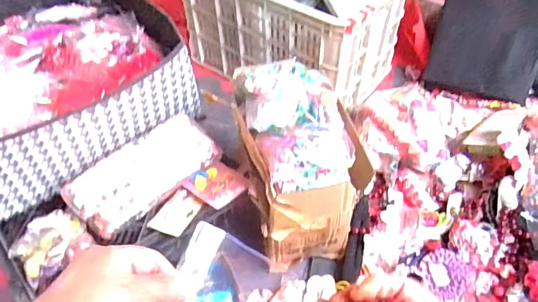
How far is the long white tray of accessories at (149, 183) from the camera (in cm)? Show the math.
Opposite edges: (80, 218), (202, 129)
Real size ≈ 24.2 cm
Size in the image = √((202 - 80)² + (218 - 129)²) = 151 px
Focal length ≈ 460 px
Depth = focal length · real size / size in the image = 460 · 24.2 / 151 = 73.7 cm
